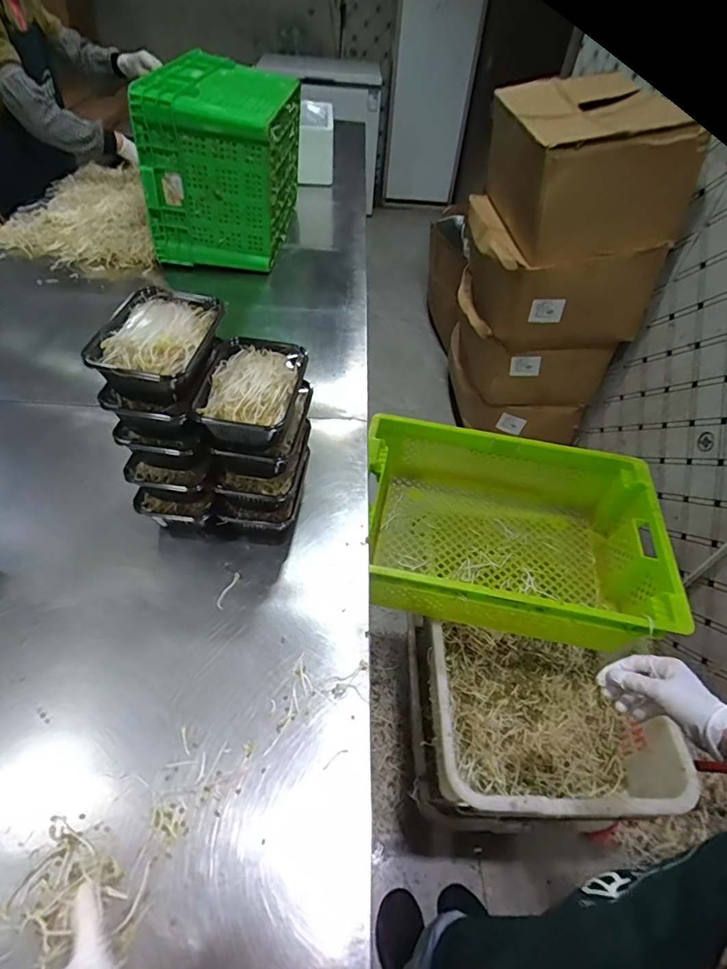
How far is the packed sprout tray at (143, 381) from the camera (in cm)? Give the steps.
Endpoints: (190, 293), (130, 398)
Physical size ≈ 15.8 cm
Size in the image = √((190 - 130)² + (398 - 293)²) = 121 px
Focal length ≈ 480 px
Distance = focal length × physical size / size in the image = 480 × 15.8 / 121 = 62.7 cm
